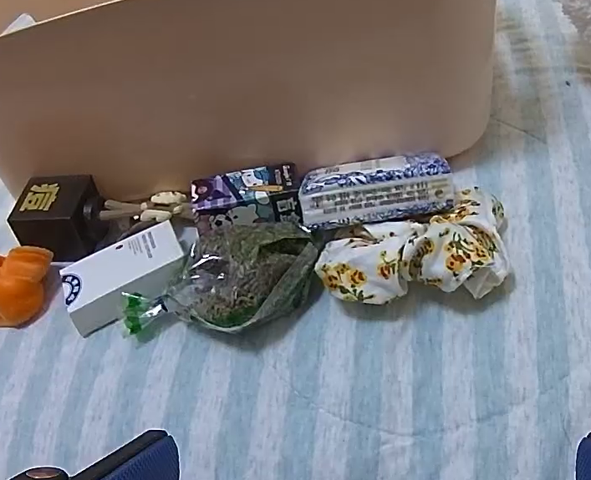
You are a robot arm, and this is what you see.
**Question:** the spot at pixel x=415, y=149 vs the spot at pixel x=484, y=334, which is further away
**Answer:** The spot at pixel x=415, y=149.

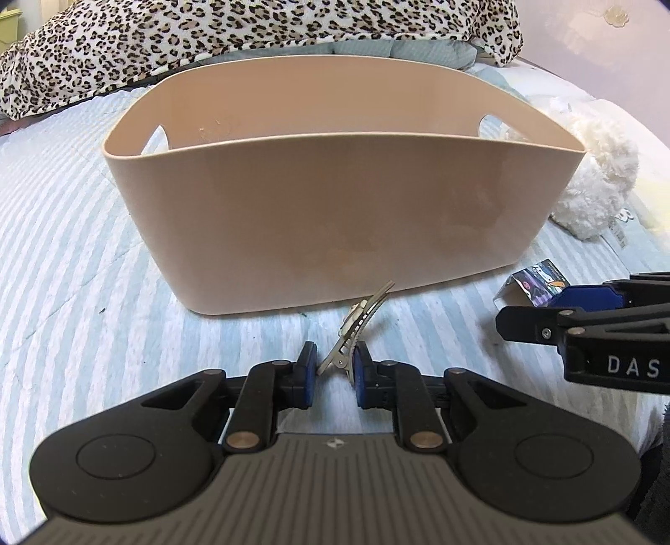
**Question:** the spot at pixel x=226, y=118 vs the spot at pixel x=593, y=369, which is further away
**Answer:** The spot at pixel x=226, y=118.

